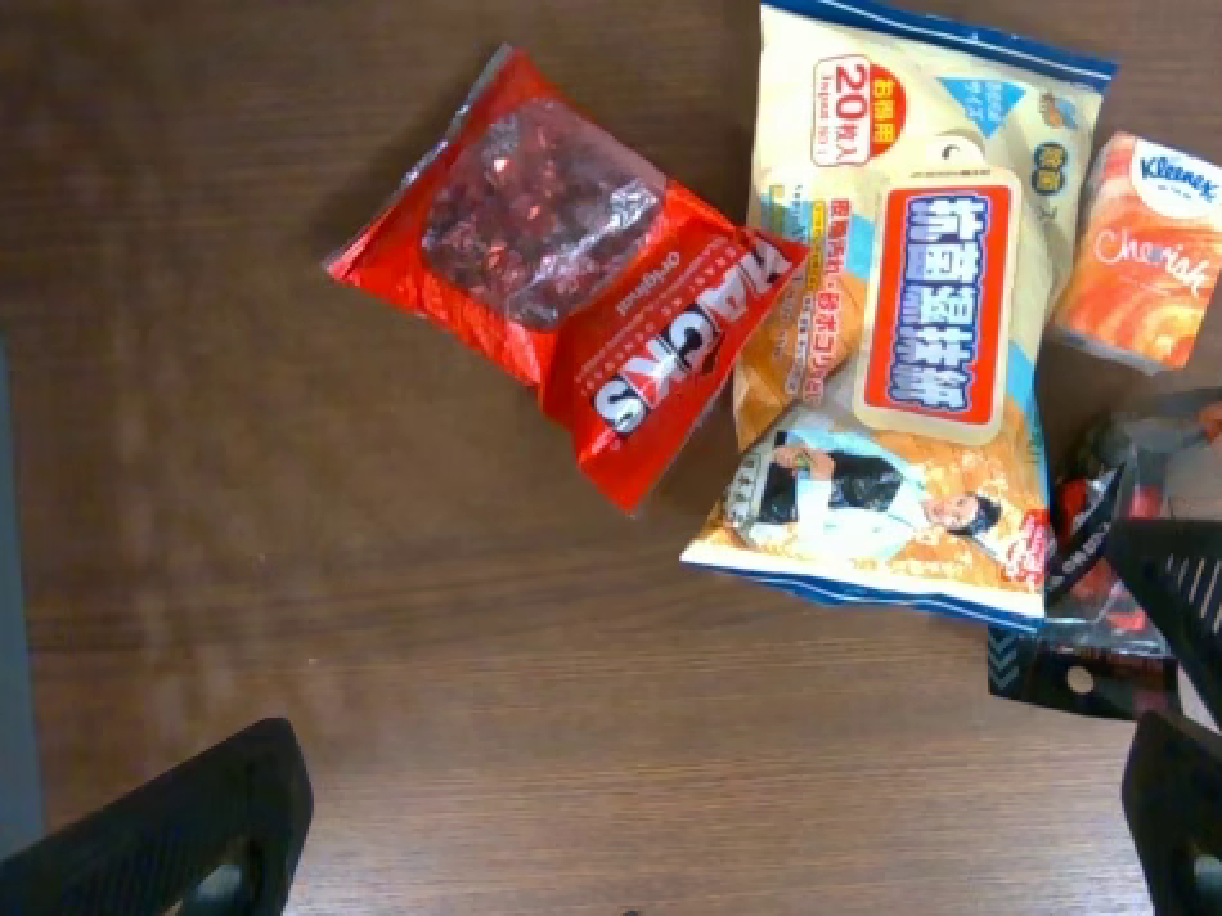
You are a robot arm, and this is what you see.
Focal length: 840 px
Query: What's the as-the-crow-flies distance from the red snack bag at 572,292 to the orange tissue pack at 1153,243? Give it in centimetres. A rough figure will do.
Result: 21 cm
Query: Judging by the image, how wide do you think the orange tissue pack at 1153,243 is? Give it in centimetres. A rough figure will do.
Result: 5 cm
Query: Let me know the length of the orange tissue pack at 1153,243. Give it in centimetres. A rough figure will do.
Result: 8 cm
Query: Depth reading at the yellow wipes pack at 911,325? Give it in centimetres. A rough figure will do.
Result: 29 cm
